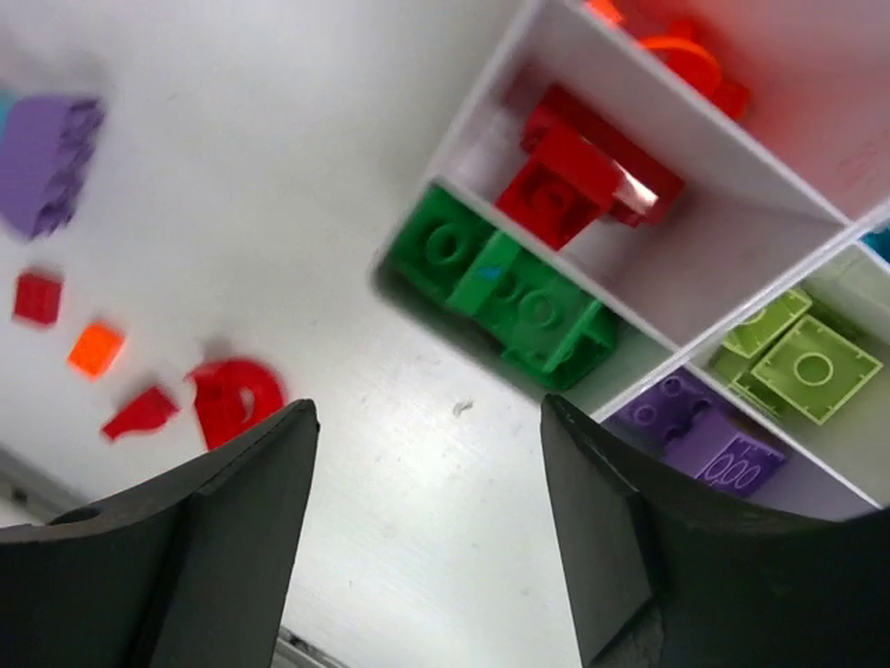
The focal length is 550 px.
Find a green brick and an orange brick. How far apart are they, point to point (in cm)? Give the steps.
Green brick: pixel (814, 368), depth ≈ 21.5 cm
Orange brick: pixel (100, 341), depth ≈ 26.8 cm
Gap across the image ≈ 31.6 cm
Depth gap = 26.8 - 21.5 = 5.3 cm
Distance = sqrt(gap across the image^2 + depth gap^2) = sqrt(31.6^2 + 5.3^2) = 32.0 cm
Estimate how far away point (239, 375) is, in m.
0.273
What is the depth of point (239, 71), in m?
0.234
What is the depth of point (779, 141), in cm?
18.6
